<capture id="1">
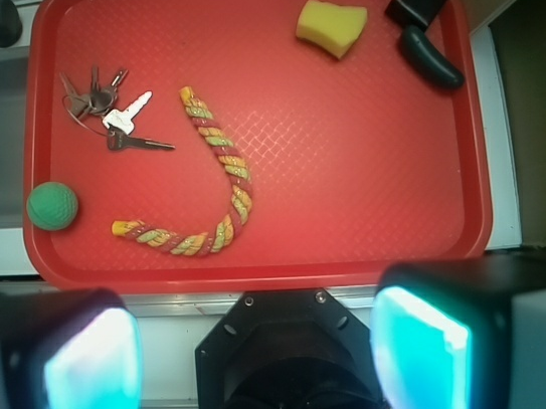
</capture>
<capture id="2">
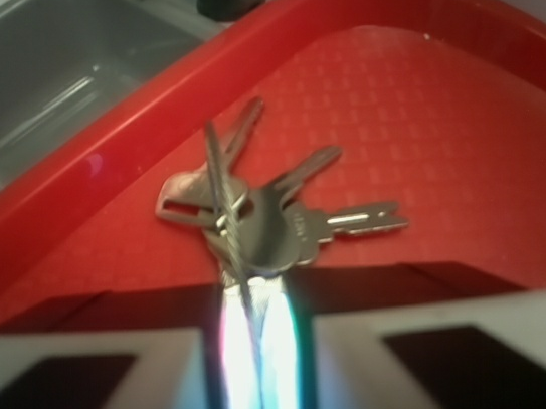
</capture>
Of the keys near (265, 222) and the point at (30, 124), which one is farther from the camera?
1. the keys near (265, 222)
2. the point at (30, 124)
2
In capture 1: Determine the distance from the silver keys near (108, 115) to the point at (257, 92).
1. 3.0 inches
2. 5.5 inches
2
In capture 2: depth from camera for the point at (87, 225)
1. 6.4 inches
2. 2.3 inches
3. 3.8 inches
3
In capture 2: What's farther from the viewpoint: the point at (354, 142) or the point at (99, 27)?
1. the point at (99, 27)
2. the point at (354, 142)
1
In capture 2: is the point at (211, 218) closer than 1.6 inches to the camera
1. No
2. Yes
1
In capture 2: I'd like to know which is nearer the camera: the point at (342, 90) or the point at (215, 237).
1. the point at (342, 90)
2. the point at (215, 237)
2
